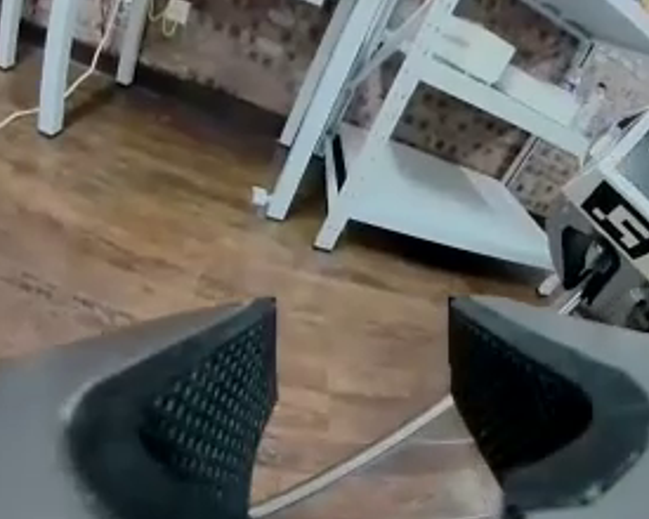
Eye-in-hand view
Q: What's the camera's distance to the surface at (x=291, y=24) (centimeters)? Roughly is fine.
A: 115 cm.
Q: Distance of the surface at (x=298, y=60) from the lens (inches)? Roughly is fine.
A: 49 in.
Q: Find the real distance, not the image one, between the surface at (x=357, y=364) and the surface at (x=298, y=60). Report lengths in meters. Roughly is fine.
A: 1.10 m.
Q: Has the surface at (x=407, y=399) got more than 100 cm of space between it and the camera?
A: No.
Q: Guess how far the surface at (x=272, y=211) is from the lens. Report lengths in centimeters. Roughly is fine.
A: 107 cm.
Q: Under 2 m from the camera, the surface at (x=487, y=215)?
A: Yes.
